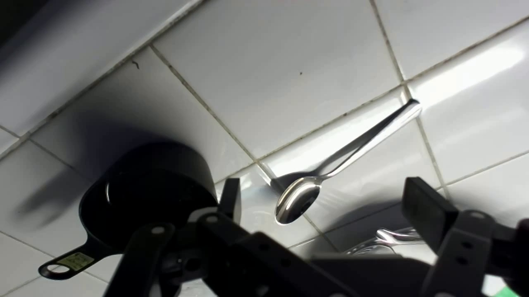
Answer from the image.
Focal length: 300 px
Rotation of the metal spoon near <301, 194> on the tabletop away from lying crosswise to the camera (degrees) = 45
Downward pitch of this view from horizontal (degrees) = 50
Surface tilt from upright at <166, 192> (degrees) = 88
